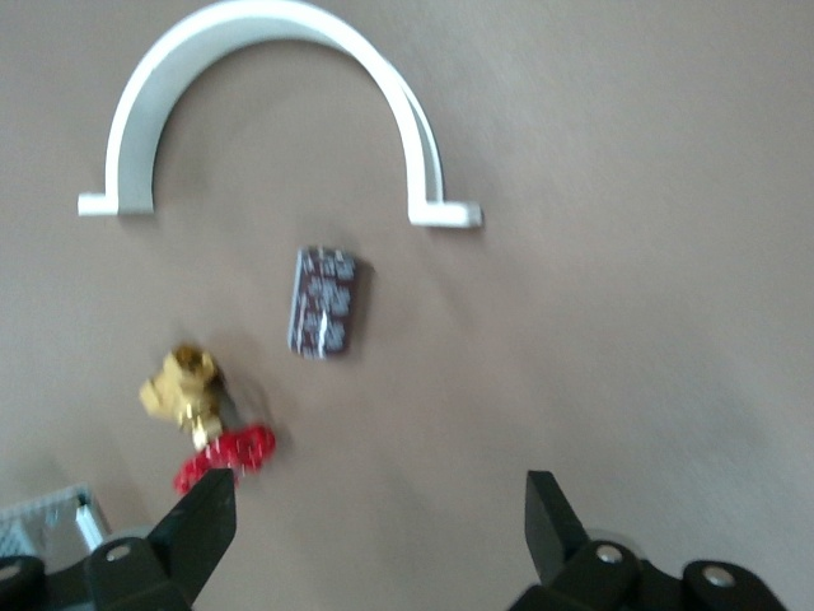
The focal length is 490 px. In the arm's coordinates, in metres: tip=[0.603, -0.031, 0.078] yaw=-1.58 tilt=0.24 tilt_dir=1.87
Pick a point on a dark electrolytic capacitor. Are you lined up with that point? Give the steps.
Dark electrolytic capacitor: at (326, 270)
Going straight down, the gripper lands at: (428, 410)
Gap right in the image ≈ -0.041 m
Gap up in the image ≈ 0.071 m
Image right, in the arm's axes = (cos(yaw), sin(yaw)) = (cos(-1.58), sin(-1.58)) = (-0.009, -1.000)
Image up, in the arm's axes = (-sin(yaw), cos(yaw)) = (1.000, -0.009)
Move = gap right · image right + gap up · image up = -0.041 · (-0.009, -1.000) + 0.071 · (1.000, -0.009) = (0.071, 0.040) m
New position = tip + move = (0.603, -0.031) + (0.071, 0.040) = (0.674, 0.009) m
Distance to move = √(0.071² + 0.040²) = 0.081 m
Lined up (within 0.02 m)? 0.081 ≥ 0.02, so no
